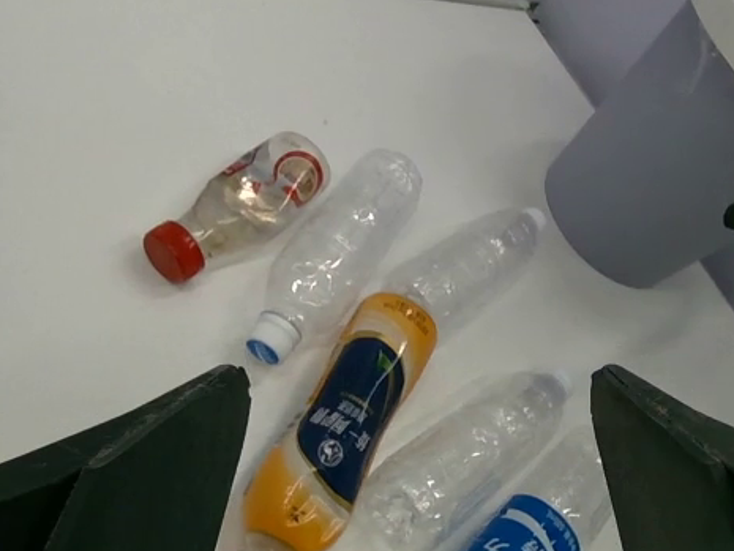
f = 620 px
Looking at the blue label seen at (341,425), how wide is it?
[A] 3 cm [B] 5 cm [C] 8 cm
B
How much is the distance from the blue label seen at (341,425) to the orange bottle seen at (300,496)?
[A] 5 cm [B] 7 cm [C] 3 cm
A
Give me the depth of the blue label seen at (341,425).
[A] 55 cm [B] 17 cm [C] 25 cm [D] 37 cm
D
